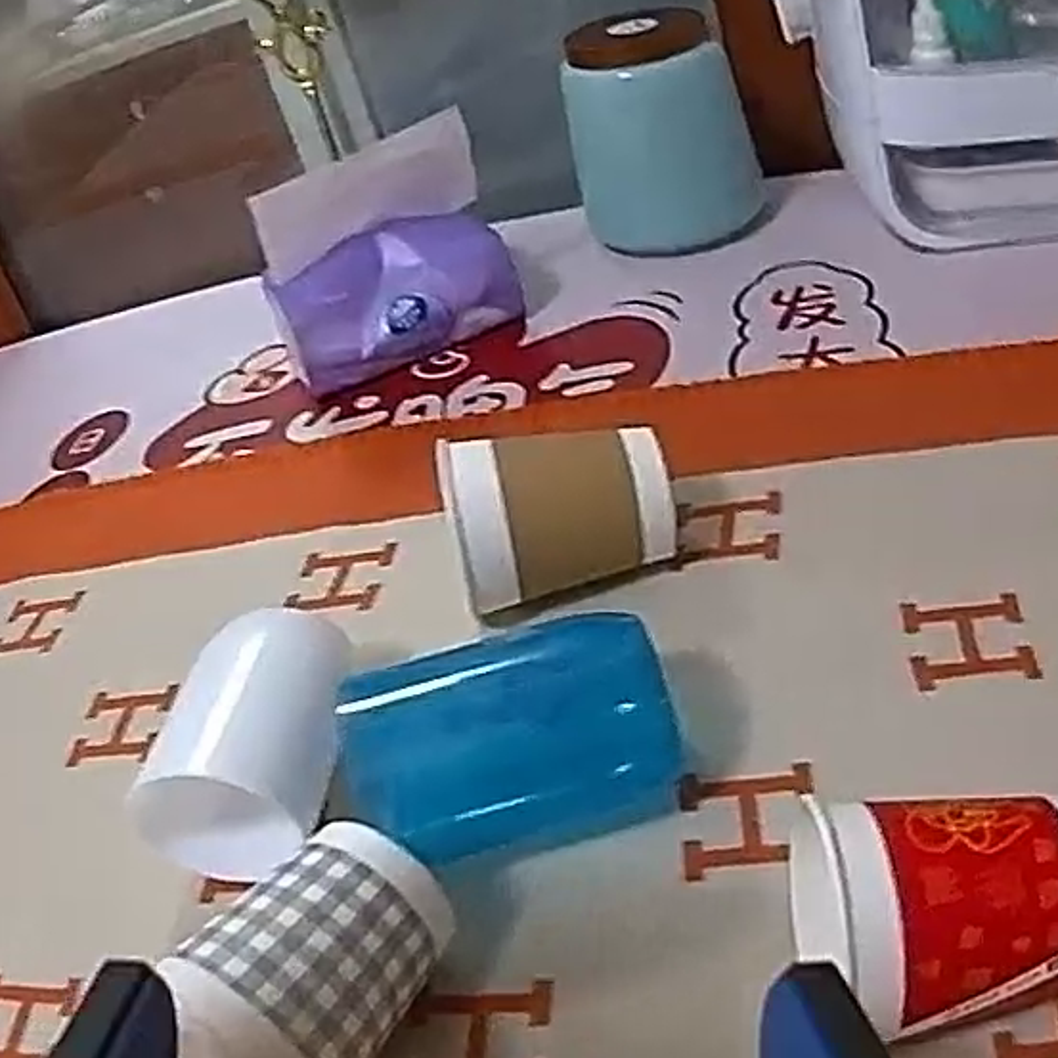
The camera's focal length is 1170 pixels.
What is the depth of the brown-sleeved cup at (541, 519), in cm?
43.7
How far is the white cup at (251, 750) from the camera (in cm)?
41.6
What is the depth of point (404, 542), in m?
0.52
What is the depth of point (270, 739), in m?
0.38
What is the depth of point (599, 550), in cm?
43.6
